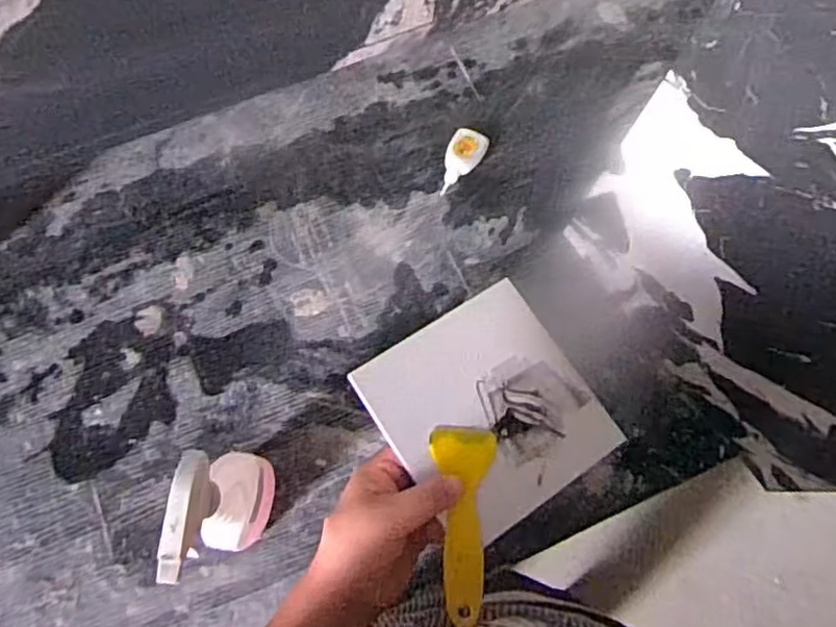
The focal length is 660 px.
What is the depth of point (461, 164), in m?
0.800
